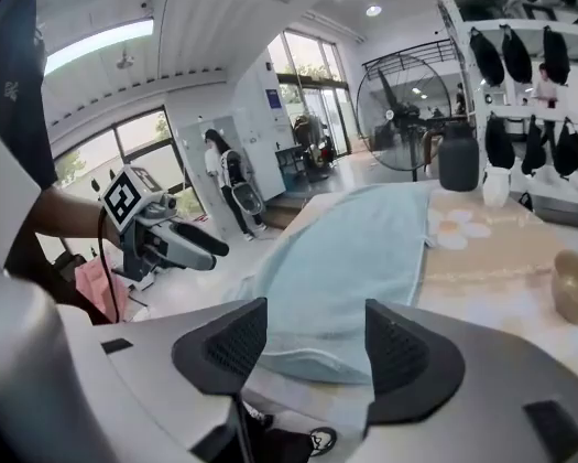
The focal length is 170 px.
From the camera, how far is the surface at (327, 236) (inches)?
16.4
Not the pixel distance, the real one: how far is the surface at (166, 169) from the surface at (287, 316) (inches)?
129.5
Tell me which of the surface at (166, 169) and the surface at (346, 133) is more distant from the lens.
surface at (346, 133)
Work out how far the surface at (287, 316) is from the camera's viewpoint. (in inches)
9.8
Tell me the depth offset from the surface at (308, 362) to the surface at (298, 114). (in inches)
132.8
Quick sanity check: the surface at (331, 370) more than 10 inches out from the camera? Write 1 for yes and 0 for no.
0
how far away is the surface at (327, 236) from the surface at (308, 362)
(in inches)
11.5
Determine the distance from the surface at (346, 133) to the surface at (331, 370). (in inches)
224.6
